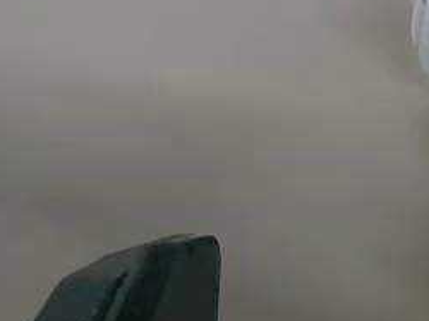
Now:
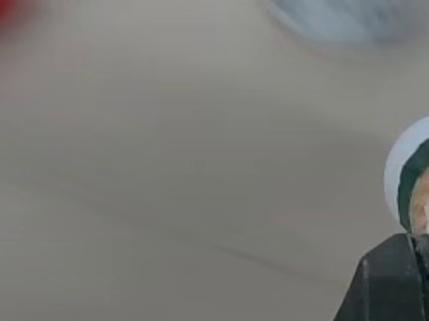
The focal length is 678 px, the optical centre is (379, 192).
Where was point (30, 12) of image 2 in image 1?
out of view
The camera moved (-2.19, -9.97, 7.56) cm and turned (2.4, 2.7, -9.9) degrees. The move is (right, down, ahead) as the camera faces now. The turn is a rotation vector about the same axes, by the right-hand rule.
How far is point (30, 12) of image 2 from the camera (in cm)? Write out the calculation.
Match in image 1: out of view, so can't triangulate
Depth ≈ 22.5 cm
